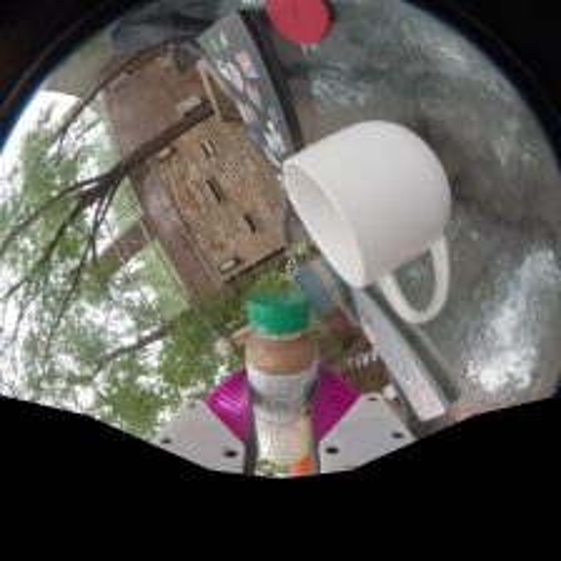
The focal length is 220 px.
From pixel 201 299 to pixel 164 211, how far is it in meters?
1.637

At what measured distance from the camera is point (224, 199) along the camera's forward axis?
120.73 inches

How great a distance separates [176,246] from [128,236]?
1.027 m

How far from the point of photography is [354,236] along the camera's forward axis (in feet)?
0.355

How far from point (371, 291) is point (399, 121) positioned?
323 millimetres

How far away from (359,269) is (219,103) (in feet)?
10.881

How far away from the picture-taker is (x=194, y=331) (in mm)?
2769

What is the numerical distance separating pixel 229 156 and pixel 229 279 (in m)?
1.929

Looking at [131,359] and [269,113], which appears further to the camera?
[131,359]

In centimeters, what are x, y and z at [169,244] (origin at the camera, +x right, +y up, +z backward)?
(-182.6, 57.7, -322.7)

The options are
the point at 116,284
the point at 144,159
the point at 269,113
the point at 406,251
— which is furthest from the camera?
the point at 116,284

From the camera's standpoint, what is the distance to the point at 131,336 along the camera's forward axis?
3.288m

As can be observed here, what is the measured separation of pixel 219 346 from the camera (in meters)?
2.589

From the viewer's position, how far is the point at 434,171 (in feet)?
0.326

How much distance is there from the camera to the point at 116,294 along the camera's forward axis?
3253 millimetres

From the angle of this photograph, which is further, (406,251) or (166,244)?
(166,244)

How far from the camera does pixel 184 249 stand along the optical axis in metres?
3.262

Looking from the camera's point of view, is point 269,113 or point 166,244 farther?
point 166,244

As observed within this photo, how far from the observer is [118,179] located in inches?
99.88

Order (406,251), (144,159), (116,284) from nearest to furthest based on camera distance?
(406,251) → (144,159) → (116,284)

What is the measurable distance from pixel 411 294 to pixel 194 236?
3.356 meters

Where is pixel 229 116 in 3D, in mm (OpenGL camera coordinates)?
(-812, 2562, -2659)

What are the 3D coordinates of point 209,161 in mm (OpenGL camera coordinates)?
(-1102, 1814, -2895)
